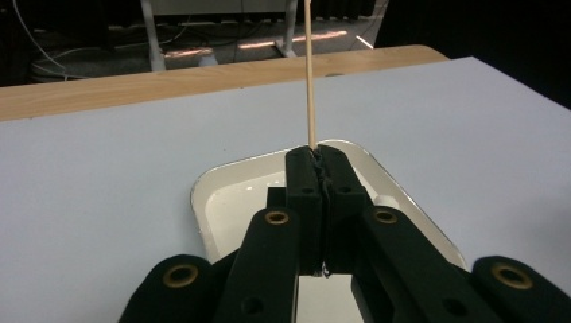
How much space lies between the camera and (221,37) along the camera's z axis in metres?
1.842

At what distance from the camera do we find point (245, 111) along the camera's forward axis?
0.305m

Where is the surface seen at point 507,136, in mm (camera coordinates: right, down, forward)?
(248, -28, 325)

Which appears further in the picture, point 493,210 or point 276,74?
point 276,74

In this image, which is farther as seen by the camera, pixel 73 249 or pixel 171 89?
pixel 171 89

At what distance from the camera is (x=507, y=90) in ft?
1.323

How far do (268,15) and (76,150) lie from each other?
201.3 cm

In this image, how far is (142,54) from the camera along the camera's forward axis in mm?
1607

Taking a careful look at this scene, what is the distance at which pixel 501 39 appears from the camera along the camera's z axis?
0.794 m

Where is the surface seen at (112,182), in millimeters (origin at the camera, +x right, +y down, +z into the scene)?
(-132, 16, 222)

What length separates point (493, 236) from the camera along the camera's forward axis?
0.739 ft

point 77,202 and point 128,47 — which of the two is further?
point 128,47

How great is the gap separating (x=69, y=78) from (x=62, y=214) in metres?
1.520

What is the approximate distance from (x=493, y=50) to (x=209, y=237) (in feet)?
3.173

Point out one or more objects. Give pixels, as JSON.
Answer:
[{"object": "thin wooden stick", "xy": [310, 74]}]

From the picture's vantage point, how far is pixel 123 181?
22.4 cm

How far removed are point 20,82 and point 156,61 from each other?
56.8 cm

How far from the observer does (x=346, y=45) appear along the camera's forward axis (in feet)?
6.551
